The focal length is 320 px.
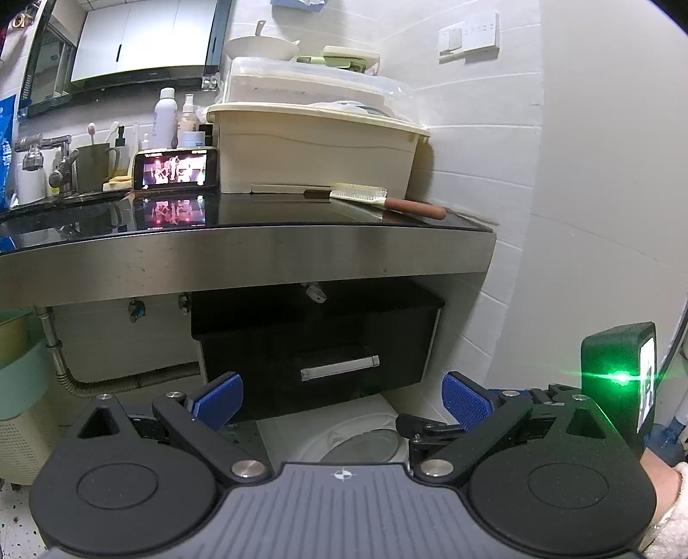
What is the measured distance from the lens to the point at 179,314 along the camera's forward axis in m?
0.79

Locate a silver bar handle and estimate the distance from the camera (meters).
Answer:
(340,367), 0.527 meters

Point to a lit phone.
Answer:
(176, 168)

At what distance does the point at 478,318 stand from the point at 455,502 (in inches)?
21.61

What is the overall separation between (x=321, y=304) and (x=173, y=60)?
70.5cm

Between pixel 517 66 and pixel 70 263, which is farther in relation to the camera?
pixel 517 66

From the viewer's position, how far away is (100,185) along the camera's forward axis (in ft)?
1.78

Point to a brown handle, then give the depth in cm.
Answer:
[416,208], 45.9 cm

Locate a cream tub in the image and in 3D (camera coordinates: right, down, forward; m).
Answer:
(314,151), at (-0.053, -0.260, 0.518)

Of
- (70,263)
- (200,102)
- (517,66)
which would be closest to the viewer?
(70,263)

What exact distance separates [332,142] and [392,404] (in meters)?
0.67

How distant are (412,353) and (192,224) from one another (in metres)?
0.48

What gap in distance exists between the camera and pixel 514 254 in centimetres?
46.1

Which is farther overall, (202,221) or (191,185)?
(191,185)

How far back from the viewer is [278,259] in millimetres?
355

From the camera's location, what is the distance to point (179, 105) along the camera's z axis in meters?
0.59

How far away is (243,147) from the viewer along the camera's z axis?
472mm

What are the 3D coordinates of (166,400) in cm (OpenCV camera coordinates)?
(-5.7, 3.2, 8.6)

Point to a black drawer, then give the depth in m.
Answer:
(318, 344), 0.519 m

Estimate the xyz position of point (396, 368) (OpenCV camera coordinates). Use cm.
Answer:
(10.4, 13.8, 62.6)

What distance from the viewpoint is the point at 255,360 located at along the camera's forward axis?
47.9cm

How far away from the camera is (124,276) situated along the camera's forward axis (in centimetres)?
28.4

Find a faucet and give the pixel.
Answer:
[64, 170]
